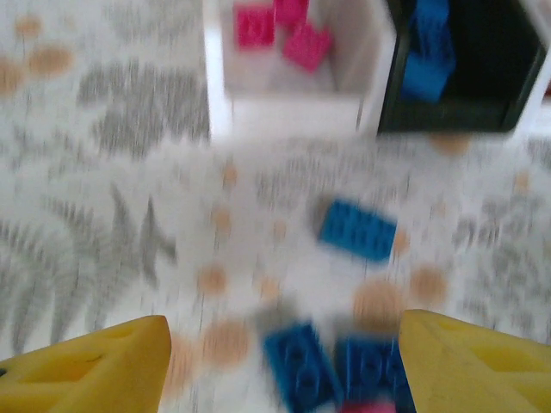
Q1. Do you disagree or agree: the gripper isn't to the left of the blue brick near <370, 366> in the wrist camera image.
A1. Disagree.

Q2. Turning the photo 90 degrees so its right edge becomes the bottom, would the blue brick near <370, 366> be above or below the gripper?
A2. Below.

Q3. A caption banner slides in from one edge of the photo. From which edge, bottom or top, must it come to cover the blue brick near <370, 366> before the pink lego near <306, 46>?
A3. Bottom.

